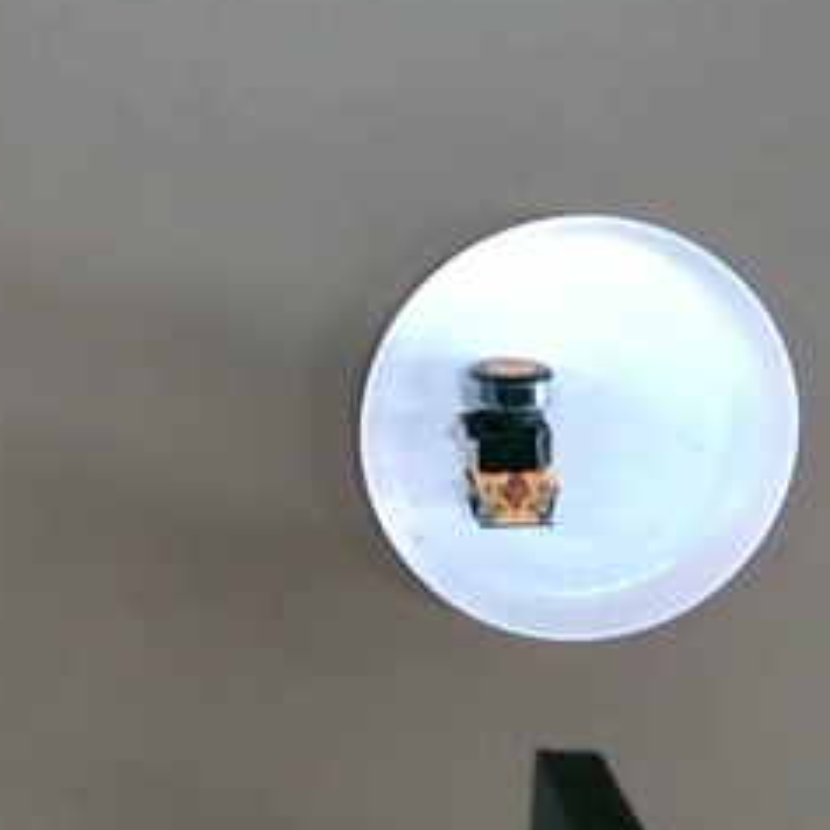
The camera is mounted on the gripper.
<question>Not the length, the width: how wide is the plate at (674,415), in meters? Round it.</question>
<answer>Around 0.19m, I'd say.</answer>
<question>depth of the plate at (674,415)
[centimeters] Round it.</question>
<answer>Around 59cm.</answer>
